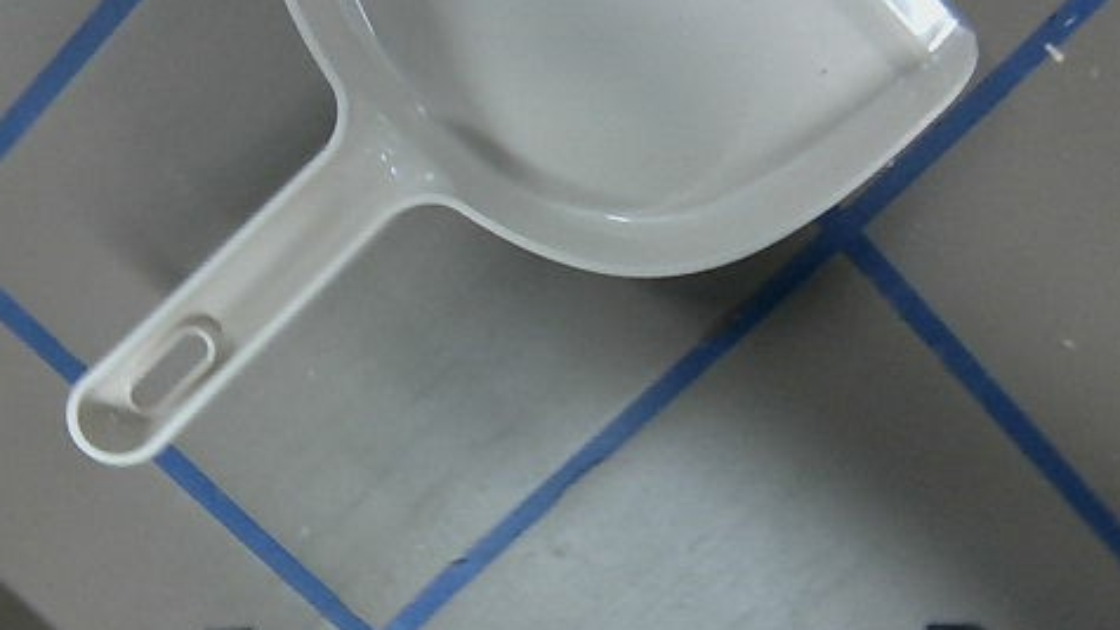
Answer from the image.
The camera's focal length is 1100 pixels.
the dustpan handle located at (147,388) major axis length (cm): 12.5
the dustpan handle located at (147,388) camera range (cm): 34.7
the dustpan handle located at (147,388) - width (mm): 29
